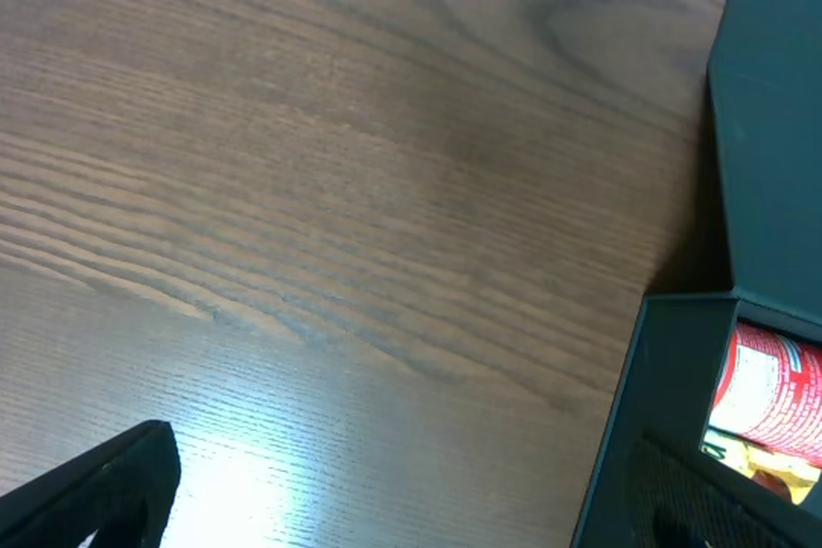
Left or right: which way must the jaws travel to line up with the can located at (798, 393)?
right
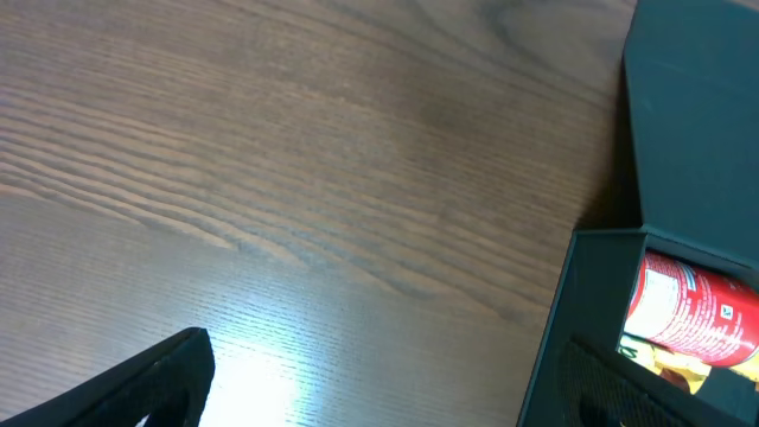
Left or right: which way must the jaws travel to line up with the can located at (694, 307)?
right
